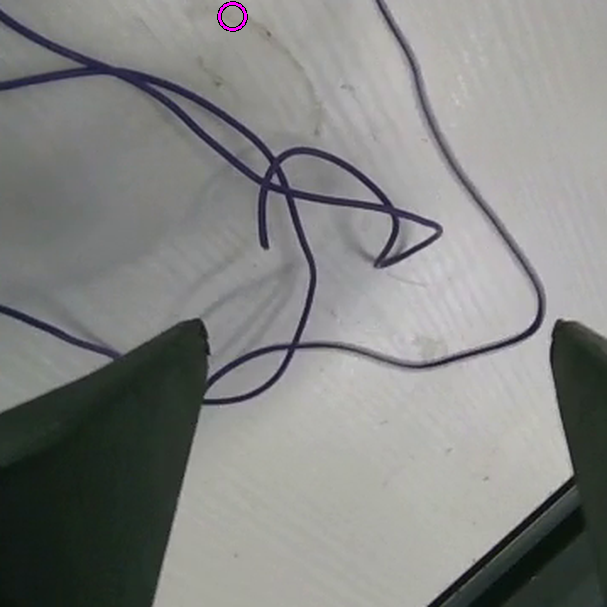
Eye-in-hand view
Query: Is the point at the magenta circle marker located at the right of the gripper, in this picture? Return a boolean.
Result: False
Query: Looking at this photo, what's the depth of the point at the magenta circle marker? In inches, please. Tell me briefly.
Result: Somewhere near 6.0 inches.
